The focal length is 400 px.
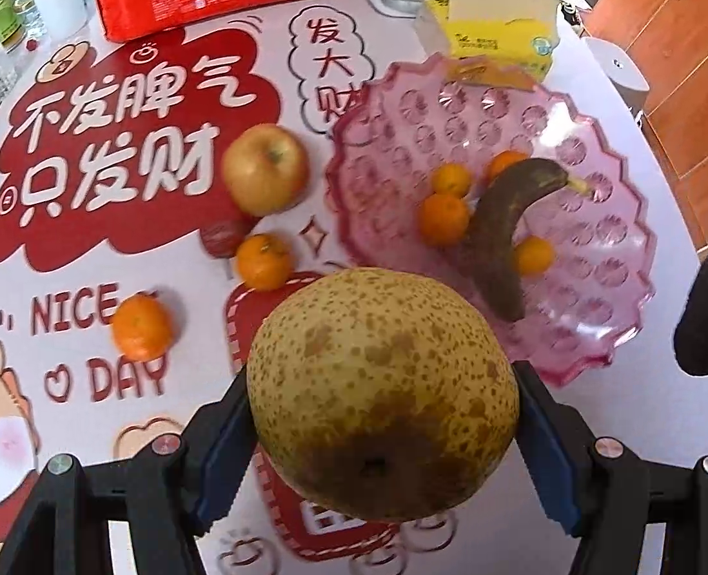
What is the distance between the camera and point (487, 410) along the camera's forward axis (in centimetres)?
8.3

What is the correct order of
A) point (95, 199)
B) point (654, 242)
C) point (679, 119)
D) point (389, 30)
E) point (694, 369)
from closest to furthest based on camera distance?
point (694, 369), point (654, 242), point (95, 199), point (389, 30), point (679, 119)

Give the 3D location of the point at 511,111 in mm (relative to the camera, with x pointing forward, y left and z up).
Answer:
(319, -143, 161)

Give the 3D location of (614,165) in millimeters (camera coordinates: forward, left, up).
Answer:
(294, -237, 110)

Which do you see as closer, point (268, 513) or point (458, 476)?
point (458, 476)

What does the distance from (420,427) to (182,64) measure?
1.370 ft

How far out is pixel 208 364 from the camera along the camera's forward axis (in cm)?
26.5

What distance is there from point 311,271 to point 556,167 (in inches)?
8.12

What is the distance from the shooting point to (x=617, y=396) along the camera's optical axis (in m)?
0.296

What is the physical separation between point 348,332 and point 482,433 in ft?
0.124

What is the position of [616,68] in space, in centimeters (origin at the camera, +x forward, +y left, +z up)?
(97.3, -88.2, 73.6)

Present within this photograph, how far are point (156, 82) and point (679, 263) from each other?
620mm

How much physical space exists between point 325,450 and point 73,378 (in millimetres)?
269

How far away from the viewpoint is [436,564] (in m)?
0.240

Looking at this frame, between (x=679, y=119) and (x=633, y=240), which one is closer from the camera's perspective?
(x=633, y=240)

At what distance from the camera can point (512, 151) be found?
0.309 meters

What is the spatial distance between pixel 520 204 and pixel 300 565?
12.07 inches

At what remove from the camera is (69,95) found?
31.4cm

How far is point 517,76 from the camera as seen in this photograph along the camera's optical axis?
30.3 centimetres

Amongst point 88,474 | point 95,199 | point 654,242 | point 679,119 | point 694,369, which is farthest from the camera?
point 679,119

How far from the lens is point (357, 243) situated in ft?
0.755

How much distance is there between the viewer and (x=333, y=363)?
0.262ft

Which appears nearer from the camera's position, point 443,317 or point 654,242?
point 443,317
